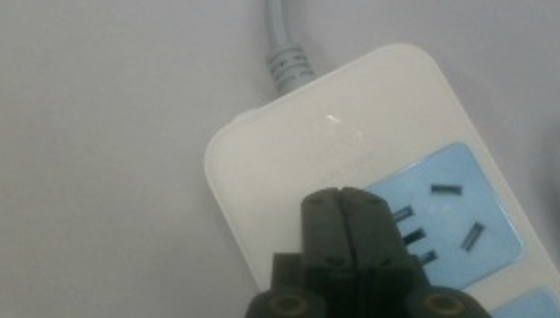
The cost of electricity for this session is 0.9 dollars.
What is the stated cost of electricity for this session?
The stated cost of electricity for this session is 0.9 dollars.
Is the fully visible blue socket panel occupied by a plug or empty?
No plug is inserted.
distance camera the spot at pixel (508, 90)
[cm] No need to be exact. Format: JSON
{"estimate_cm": 16}
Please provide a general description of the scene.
A white power strip with blue socket panels lies on a plain grey surface, with a grey cable extending from one end. The dark jaws of a gripper reach in from the bottom of the view, in front of the strip. The image is somewhat dim and blurry.
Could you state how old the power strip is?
The age of the power strip cannot be determined from the photo.
I'd like the distance from the camera to the white power strip near (327, 142). [cm] No need to be exact. Format: JSON
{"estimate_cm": 13}
